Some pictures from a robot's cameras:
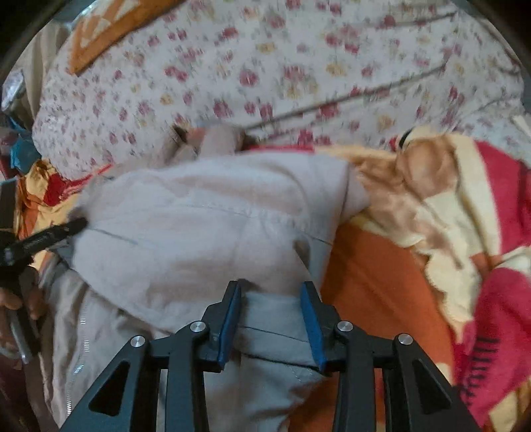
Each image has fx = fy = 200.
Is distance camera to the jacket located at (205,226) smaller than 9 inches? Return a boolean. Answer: true
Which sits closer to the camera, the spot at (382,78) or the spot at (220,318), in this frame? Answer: the spot at (220,318)
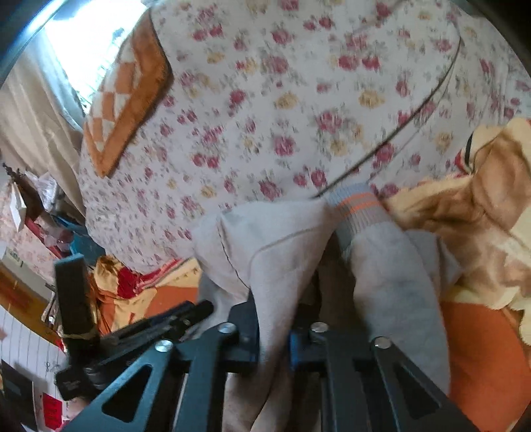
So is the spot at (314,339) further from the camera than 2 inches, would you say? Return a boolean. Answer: true
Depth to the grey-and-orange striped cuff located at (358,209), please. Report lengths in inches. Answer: 5.9 inches
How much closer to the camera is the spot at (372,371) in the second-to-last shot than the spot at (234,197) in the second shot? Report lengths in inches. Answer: 9.6 inches
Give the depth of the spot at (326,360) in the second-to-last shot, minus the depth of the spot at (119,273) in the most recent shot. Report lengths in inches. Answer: -20.7 inches
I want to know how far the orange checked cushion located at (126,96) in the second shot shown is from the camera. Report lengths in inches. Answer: 10.3 inches
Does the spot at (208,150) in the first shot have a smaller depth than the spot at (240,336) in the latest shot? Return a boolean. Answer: false
